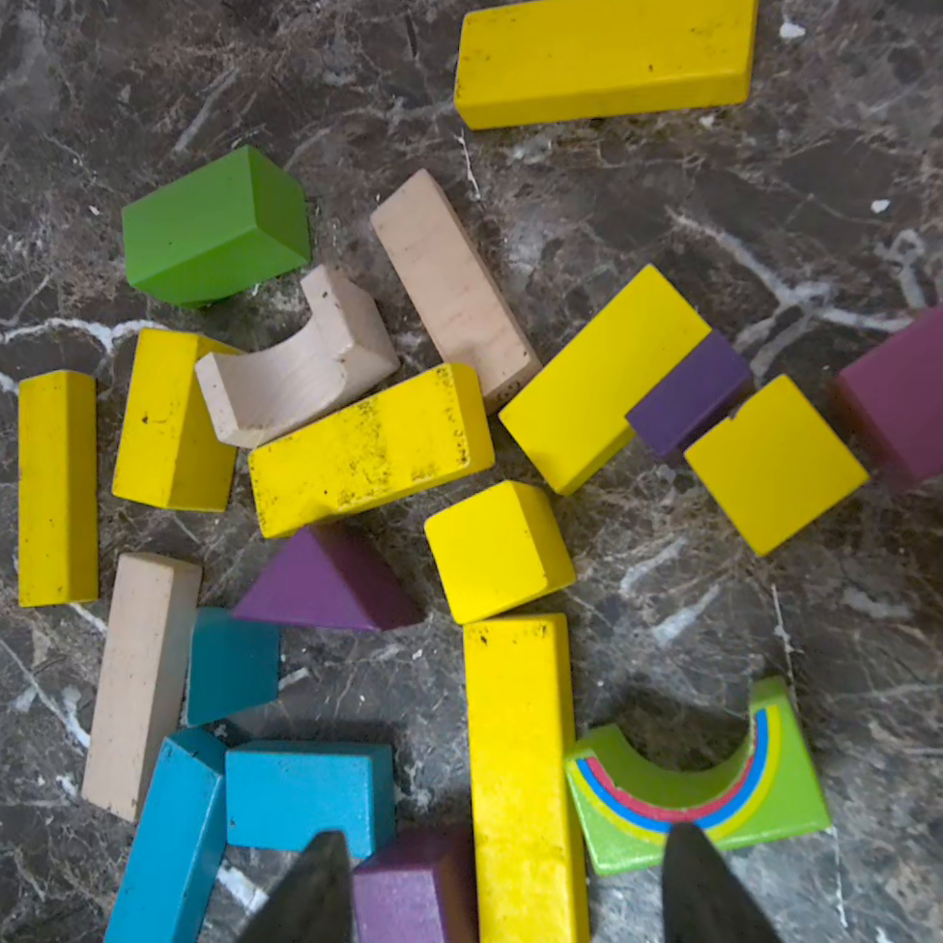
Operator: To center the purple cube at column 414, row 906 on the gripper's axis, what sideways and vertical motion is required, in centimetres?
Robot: It's 2.6 cm left and 9.0 cm down.
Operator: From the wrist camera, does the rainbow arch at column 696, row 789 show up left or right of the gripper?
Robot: For the rainbow arch at column 696, row 789, it's right.
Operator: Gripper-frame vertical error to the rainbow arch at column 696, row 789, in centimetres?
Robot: Move 5.2 cm down.
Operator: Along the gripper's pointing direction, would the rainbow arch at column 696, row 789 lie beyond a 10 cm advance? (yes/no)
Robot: No.
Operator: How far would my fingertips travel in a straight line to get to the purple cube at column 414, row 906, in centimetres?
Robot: Roughly 10.6 cm.
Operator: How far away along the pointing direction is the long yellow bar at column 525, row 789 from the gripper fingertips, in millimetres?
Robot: Looks like 69 mm.
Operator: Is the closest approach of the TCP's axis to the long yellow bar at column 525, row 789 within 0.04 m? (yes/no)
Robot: No.
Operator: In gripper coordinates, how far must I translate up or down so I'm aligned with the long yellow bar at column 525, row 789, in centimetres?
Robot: It's 6.7 cm down.
